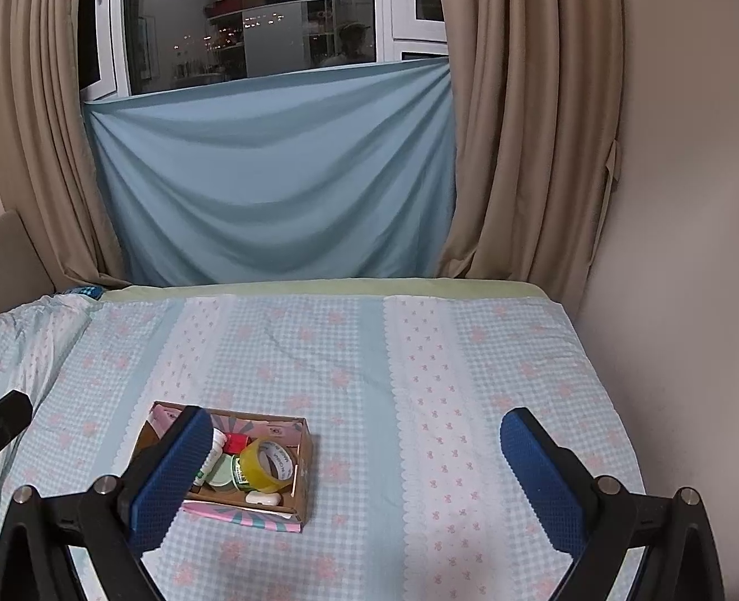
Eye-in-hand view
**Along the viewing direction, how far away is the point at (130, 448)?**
0.53 m

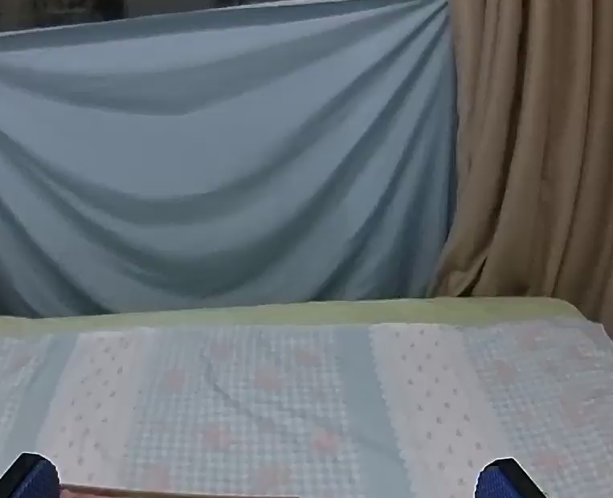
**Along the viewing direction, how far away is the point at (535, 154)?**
0.87 m

